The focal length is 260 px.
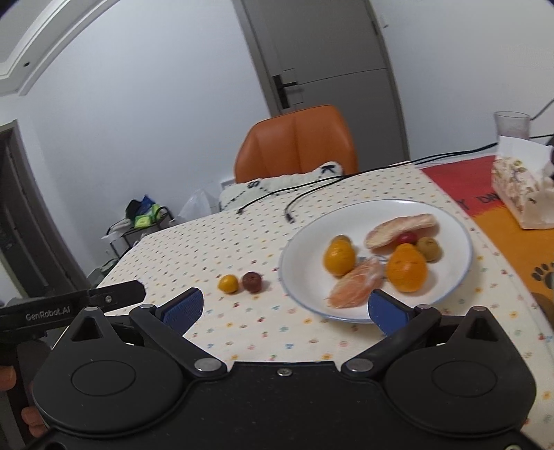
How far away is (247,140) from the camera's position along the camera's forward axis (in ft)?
3.21

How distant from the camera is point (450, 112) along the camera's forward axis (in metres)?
0.95

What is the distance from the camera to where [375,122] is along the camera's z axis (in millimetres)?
1601

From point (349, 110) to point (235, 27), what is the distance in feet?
3.22

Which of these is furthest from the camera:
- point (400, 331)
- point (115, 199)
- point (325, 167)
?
point (115, 199)

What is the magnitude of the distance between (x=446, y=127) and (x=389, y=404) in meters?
1.38

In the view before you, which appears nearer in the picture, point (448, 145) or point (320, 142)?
point (320, 142)

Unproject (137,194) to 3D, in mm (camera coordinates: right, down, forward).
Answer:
(-1250, -291, 1920)

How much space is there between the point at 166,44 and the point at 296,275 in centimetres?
195.7

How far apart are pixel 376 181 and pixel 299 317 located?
348mm

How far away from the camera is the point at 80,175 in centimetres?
184.0

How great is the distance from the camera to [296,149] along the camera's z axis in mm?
940

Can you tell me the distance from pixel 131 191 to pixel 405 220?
7.209 feet

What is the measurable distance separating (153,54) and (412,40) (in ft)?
5.63

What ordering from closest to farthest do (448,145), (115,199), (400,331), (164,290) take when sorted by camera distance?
(400,331) < (164,290) < (448,145) < (115,199)

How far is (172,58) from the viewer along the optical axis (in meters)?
1.42

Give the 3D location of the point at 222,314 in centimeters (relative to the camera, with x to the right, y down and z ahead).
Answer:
(-7.6, 10.3, 29.4)

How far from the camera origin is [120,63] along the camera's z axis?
1400 millimetres

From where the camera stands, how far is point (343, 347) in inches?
8.19

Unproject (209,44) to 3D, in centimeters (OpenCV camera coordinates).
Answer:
(-51.7, -126.1, 138.7)

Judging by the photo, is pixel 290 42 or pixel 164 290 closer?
pixel 164 290

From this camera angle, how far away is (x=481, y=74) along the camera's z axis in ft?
2.00

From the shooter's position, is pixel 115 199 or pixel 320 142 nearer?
pixel 320 142
